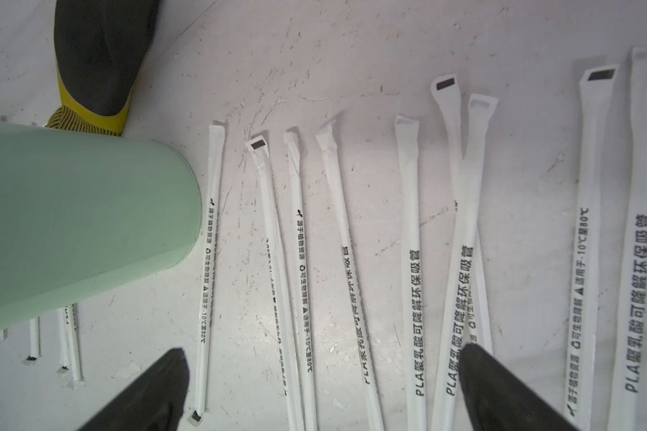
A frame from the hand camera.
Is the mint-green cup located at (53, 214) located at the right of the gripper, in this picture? no
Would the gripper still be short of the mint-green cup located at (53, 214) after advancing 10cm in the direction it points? no
